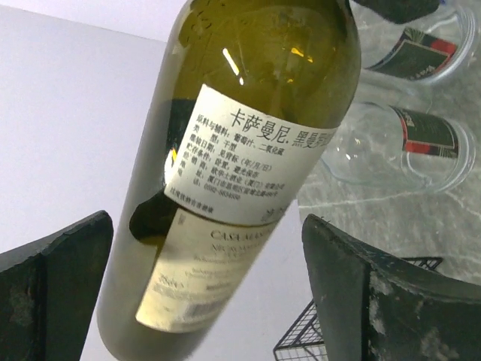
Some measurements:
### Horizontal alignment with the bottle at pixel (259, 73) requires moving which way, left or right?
right

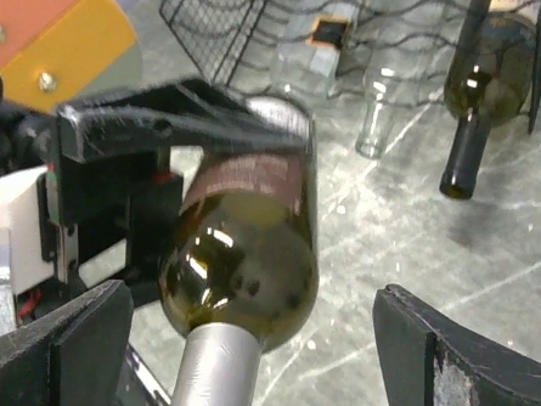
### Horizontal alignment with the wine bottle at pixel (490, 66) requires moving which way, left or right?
right

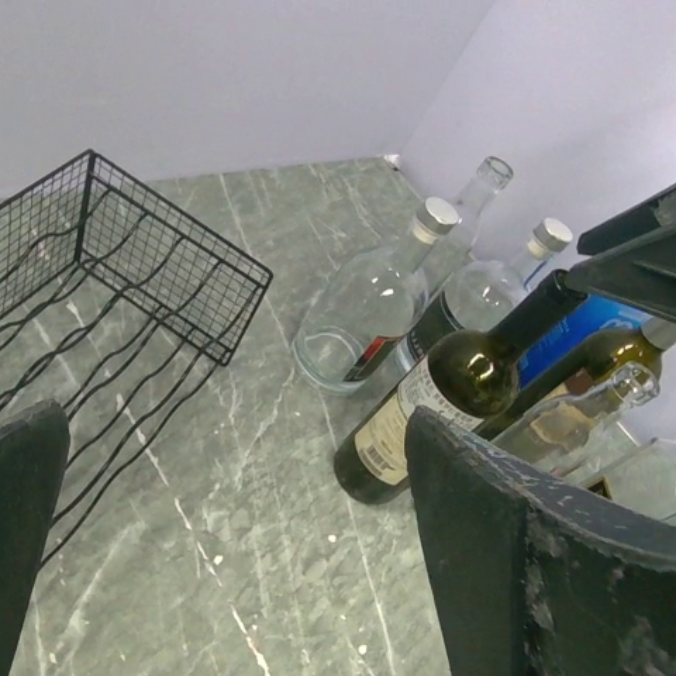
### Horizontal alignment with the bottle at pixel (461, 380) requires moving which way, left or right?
right

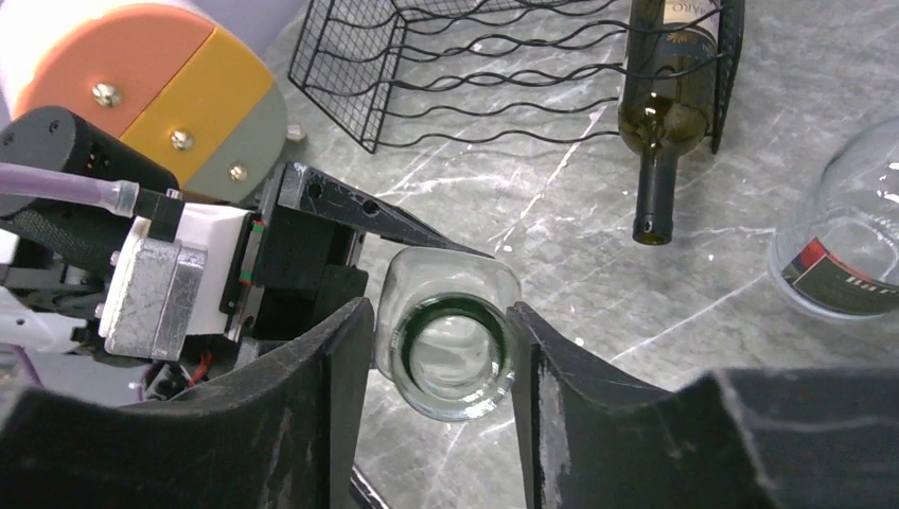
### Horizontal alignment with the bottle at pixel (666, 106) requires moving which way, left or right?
right

